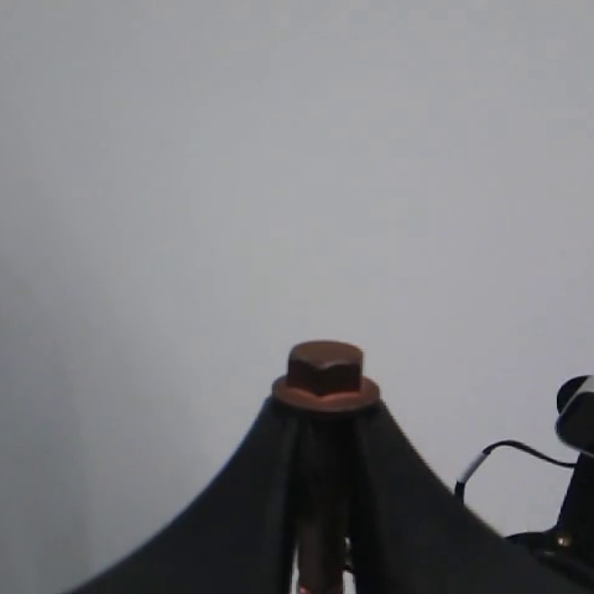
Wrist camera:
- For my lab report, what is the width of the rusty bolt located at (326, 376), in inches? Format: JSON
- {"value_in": 0.5}
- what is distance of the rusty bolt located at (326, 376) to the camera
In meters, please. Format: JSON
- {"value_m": 0.109}
